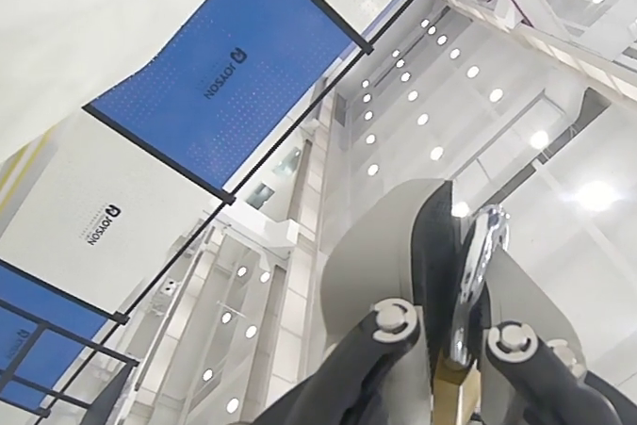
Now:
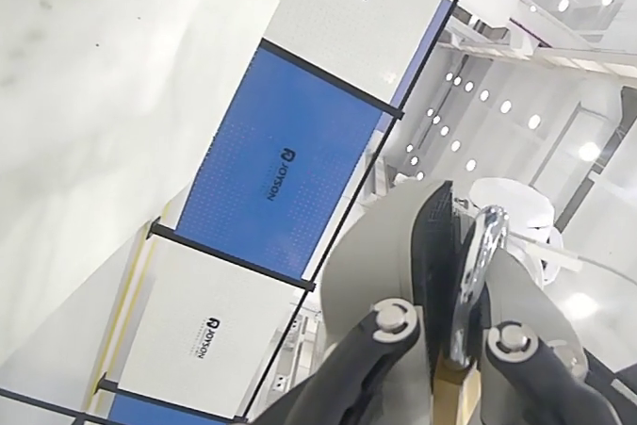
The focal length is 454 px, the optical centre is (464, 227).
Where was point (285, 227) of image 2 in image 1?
[214, 129]
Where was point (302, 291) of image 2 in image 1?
[219, 202]
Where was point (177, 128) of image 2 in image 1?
[156, 13]
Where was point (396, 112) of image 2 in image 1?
[365, 46]
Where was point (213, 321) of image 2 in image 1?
[113, 209]
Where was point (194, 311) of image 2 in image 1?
[95, 194]
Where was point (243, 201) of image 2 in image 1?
[176, 90]
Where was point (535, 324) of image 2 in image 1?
on the gripper
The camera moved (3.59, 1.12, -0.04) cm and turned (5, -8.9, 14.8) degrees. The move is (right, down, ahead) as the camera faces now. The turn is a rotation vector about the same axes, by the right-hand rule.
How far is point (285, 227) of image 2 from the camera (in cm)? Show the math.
In image 1: (214, 129)
Lens distortion: small
Corrected for the turn = (214, 129) rotated by (-5, 8.9, -14.8) degrees = (290, 228)
Shift in x = 290 - 285 = 5 px, too small to triangulate
Depth ≈ 329.4 cm
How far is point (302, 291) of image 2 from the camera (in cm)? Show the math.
In image 1: (219, 202)
Lens distortion: small
Corrected for the turn = (219, 202) rotated by (-5, 8.9, -14.8) degrees = (309, 292)
Shift in x = 309 - 302 = 7 px, too small to triangulate
Depth ≈ 360.1 cm
